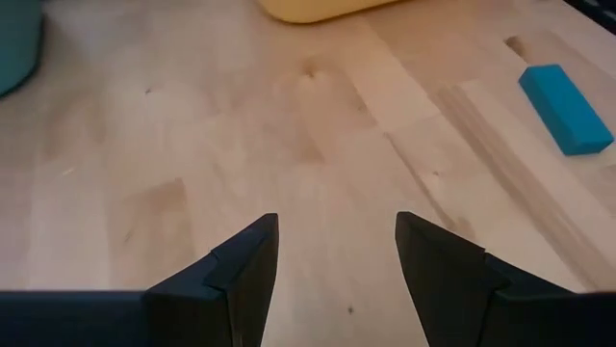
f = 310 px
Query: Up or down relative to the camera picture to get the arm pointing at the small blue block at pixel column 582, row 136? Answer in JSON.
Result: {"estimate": "up"}
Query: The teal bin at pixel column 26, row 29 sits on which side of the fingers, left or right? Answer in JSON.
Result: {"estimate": "left"}
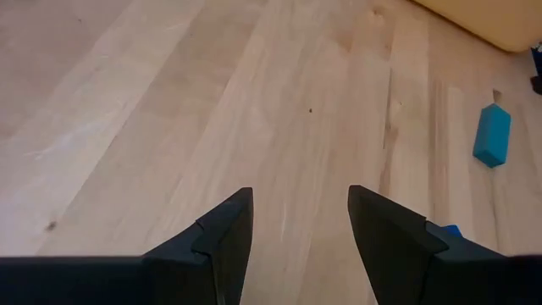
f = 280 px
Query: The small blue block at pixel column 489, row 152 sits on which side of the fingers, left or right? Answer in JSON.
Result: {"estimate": "right"}
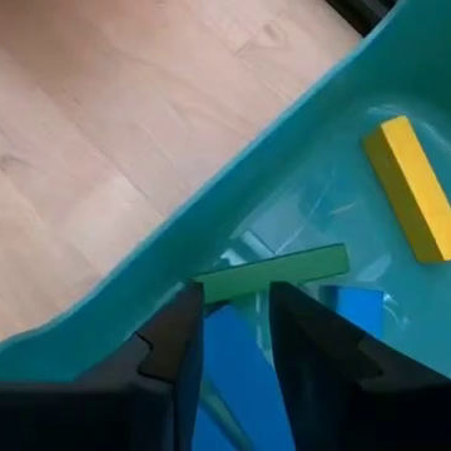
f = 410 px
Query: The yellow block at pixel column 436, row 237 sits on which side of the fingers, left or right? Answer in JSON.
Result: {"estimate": "right"}
